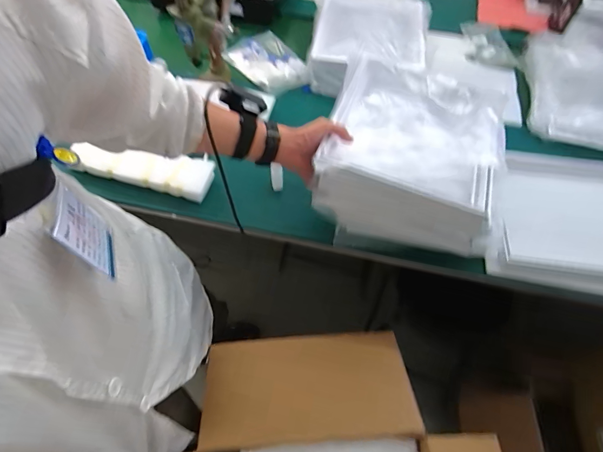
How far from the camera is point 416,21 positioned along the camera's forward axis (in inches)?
34.86

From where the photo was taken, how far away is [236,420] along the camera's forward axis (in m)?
0.662

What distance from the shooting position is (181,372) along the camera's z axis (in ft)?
1.740

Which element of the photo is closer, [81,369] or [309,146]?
[81,369]

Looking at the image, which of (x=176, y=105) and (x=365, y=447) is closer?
(x=176, y=105)

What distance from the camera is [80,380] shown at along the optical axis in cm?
31.9

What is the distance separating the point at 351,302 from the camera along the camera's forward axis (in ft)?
4.020

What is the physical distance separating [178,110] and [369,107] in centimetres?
34.7

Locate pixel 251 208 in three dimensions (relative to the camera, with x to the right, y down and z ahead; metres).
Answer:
(-0.105, -0.037, 0.763)

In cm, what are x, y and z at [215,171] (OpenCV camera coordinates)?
(-18.5, -11.7, 77.5)

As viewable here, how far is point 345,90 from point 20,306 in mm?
574

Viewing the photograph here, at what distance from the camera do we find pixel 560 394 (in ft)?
2.960

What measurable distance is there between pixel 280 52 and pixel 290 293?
778 mm

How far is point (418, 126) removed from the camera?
604mm

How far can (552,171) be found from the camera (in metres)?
0.752

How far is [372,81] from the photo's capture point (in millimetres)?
694

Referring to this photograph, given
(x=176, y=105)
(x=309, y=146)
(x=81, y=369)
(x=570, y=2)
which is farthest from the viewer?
(x=570, y=2)

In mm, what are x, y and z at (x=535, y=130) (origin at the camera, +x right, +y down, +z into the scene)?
(532, -217, 819)

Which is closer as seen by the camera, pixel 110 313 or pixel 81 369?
pixel 81 369

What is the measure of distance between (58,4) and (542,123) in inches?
35.74

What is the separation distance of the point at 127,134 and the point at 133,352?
0.810 feet

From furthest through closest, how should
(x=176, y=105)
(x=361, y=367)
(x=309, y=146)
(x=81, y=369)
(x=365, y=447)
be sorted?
(x=361, y=367) > (x=365, y=447) > (x=309, y=146) > (x=176, y=105) > (x=81, y=369)

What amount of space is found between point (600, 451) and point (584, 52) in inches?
37.44
